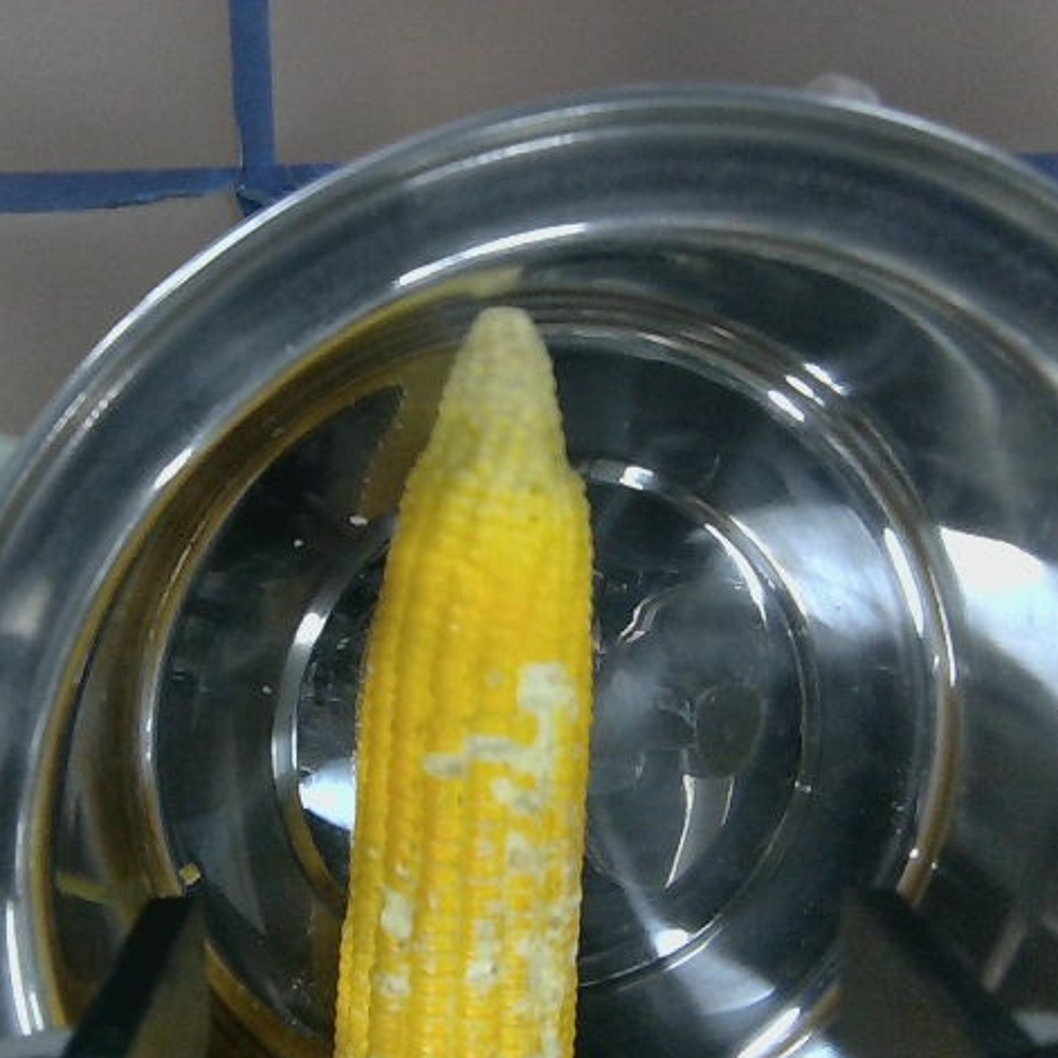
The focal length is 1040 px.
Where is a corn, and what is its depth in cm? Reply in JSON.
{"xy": [459, 933], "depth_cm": 19.1}
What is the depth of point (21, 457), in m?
0.143
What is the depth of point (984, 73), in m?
0.287
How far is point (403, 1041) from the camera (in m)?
0.195
